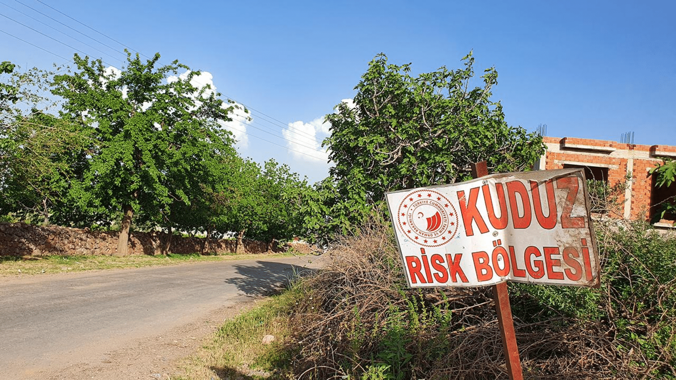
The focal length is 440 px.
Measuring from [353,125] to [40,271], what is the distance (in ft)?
38.3

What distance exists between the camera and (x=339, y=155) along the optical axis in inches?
388

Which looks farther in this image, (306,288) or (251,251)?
(251,251)

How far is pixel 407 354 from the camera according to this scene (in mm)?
4207

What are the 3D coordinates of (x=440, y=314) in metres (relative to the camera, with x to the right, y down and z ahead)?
(1.08, 1.32, 4.69)

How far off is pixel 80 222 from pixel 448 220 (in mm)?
29818

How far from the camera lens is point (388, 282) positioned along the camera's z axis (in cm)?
571

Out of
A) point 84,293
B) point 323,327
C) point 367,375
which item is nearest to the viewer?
point 367,375

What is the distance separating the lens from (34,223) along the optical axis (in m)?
23.6

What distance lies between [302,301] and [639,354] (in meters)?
5.29

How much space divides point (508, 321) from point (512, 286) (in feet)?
7.21

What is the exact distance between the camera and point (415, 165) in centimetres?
880

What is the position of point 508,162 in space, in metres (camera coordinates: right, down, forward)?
(3.49, -0.57, 9.08)

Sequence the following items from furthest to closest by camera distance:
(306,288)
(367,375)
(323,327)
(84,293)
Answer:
(84,293) → (306,288) → (323,327) → (367,375)

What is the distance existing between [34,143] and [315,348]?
13.6 meters

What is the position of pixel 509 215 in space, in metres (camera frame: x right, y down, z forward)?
(1.11, 0.16, 2.87)

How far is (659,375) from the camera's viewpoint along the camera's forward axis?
12.1 ft

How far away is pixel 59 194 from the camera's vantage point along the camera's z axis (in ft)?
67.4

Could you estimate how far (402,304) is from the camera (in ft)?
18.1

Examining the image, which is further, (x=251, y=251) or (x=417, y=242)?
(x=251, y=251)

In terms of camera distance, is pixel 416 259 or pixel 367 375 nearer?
pixel 416 259

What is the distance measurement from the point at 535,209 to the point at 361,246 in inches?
168

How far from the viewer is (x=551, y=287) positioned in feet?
14.4
